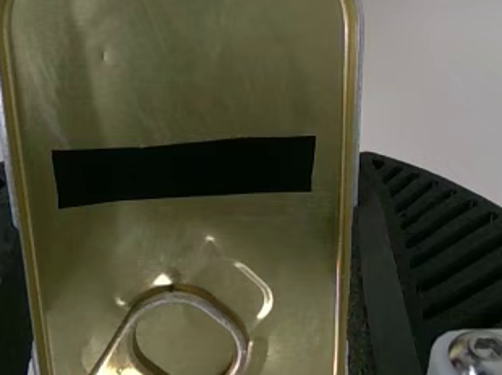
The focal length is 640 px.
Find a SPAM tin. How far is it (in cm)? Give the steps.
Pixel: (183, 67)
Edges: (10, 192), (357, 192)
Size in the image = 357 - 10 = 347 px
Actual size: about 5.5 cm
Distance = focal length * actual size / size in the image = 640 * 5.5 / 347 = 10.1 cm
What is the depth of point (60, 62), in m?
0.096
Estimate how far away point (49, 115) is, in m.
0.097
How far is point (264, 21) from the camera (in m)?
0.098
